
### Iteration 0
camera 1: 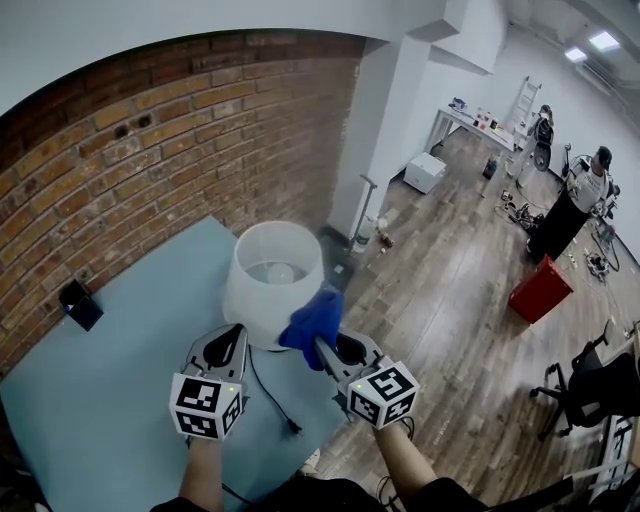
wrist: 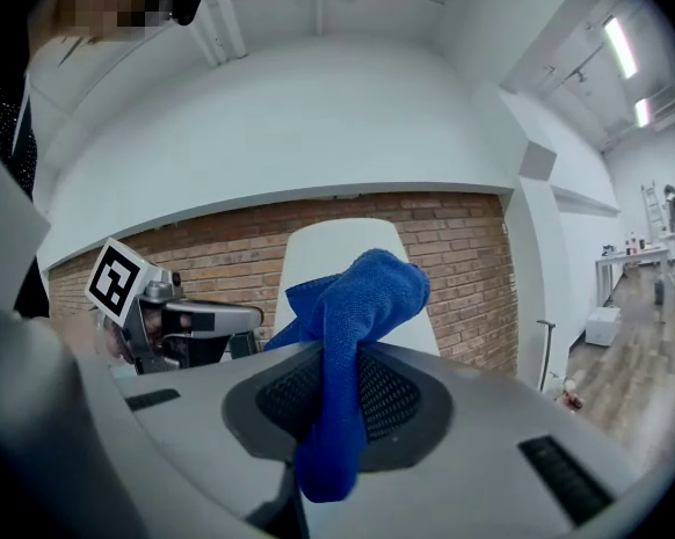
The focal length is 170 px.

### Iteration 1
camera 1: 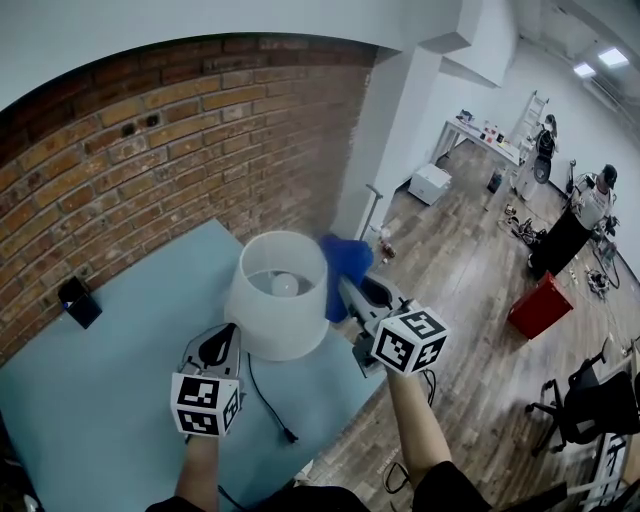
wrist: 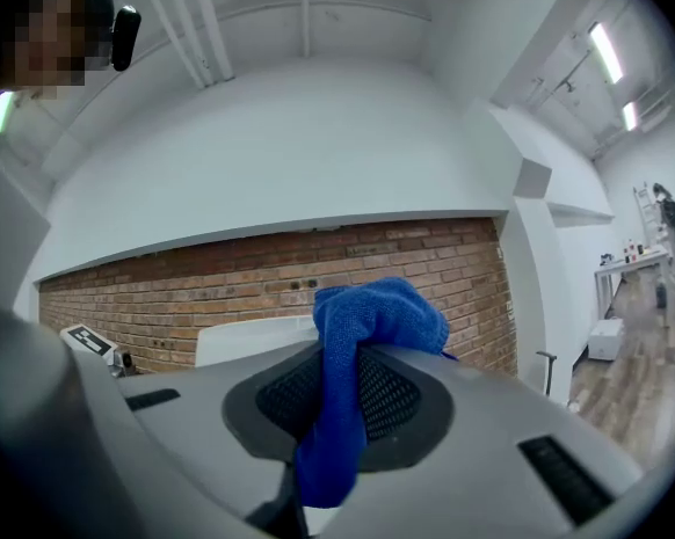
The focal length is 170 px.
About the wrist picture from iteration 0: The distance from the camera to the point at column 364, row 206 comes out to 79.1 cm.
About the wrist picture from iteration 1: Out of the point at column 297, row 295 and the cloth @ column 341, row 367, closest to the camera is the cloth @ column 341, row 367.
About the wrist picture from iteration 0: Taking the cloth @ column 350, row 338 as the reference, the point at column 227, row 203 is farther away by 56.6 cm.
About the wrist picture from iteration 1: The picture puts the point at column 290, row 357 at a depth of 8.3 cm.
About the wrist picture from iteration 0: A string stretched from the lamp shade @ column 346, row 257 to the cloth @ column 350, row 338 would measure 7.7 cm.
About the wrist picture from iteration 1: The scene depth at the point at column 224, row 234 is 64.0 cm.
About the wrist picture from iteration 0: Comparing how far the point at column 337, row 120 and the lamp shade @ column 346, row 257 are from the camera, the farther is the point at column 337, row 120.
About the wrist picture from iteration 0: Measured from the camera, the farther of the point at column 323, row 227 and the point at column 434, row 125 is the point at column 434, row 125.
